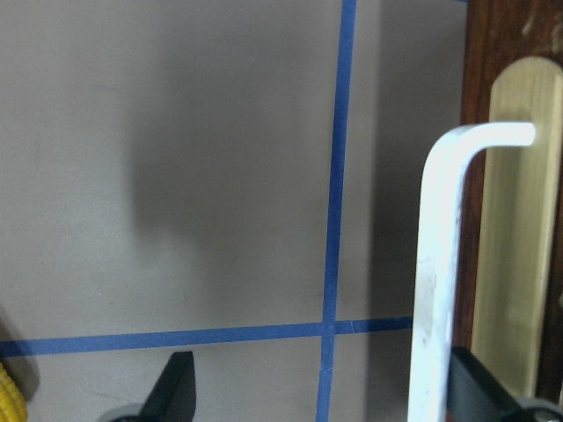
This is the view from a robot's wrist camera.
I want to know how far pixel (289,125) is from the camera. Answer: 26.8 centimetres
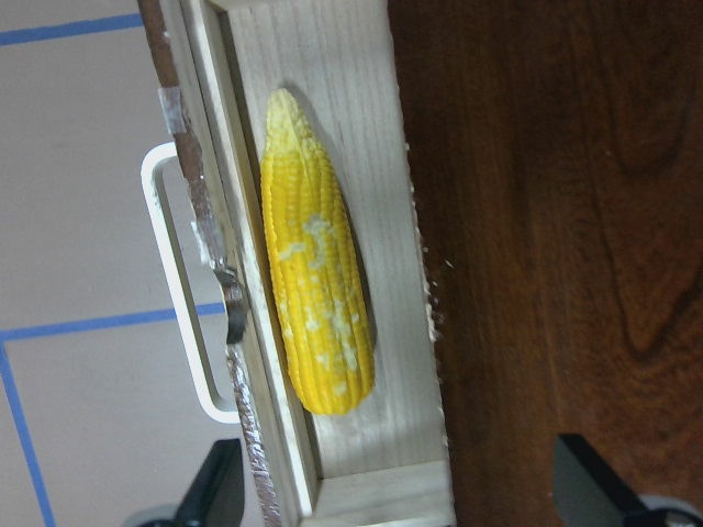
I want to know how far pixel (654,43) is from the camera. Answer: 22.7 centimetres
